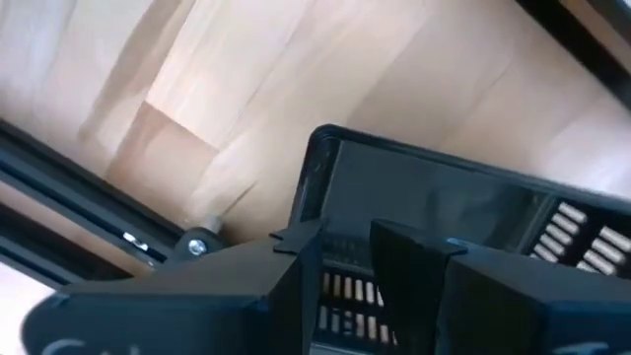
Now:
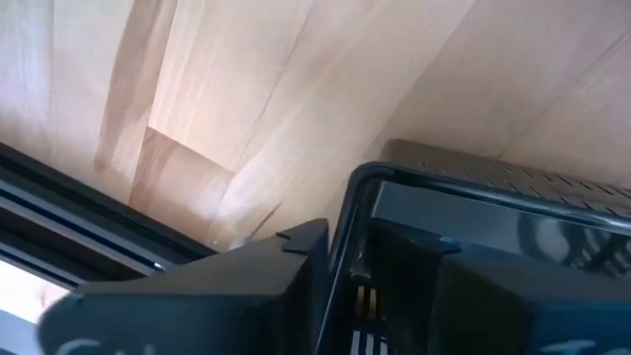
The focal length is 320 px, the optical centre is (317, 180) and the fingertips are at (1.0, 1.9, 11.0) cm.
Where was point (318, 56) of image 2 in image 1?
[303, 59]
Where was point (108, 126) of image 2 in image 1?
[104, 98]
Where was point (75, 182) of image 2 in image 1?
[52, 151]
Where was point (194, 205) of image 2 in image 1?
[172, 181]
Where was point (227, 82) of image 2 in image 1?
[226, 69]
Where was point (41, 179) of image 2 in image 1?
[24, 145]
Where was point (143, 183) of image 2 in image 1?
[125, 157]
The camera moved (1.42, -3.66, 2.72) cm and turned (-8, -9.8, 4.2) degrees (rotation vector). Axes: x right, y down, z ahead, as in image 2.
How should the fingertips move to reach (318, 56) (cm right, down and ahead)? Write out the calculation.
In image 1: (303, 59)
Lens distortion: small
Without the rotation = (303, 59) rotated by (8, 9.8, -4.2) degrees = (348, 3)
Shift in y = 3 - 56 = -53 px
Pixels from centre = 3 - 180 = -177 px
Depth = (focal length * move down - pixels from centre * move ahead) / shift = (320 * (-3.66) - (-177) * 2.72) / (-53) = (-1171.2 - (-481.44)) / (-53) = -689.76 / (-53) = 13.0 cm
Right of the camera = (x - centre x) * depth / focal length = (318 - 317) * 13.0 / 320 = 0.0 cm
Down from the camera = (y - centre y) * depth / focal length = (56 - 180) * 13.0 / 320 = -5.0 cm
Offset = (right, down, depth) - fingertips = (0.0, -5.0, 13.0) - (1.0, 1.9, 11.0) = (-1.0, -6.9, 2.0) cm
Would the fingertips close on that exact spot? no
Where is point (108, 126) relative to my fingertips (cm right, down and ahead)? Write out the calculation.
In image 1: (104, 98)
Lens distortion: small
Without the rotation = (104, 98) rotated by (8, 9.8, -4.2) degrees = (162, 72)
Shift in x = 162 - 108 = 54 px
Pixels from centre = 162 - 317 = -155 px
Depth = (focal length * move right - pixels from centre * move ahead) / shift = (320 * 1.42 - (-155) * 2.72) / 54 = (454.4 - (-421.6)) / 54 = 876 / 54 = 16.2 cm
Right of the camera = (x - centre x) * depth / focal length = (108 - 317) * 16.2 / 320 = -10.6 cm
Down from the camera = (y - centre y) * depth / focal length = (126 - 180) * 16.2 / 320 = -2.7 cm
Offset = (right, down, depth) - fingertips = (-10.6, -2.7, 16.2) - (1.0, 1.9, 11.0) = (-11.6, -4.6, 5.2) cm
Would the fingertips close on that exact spot? no
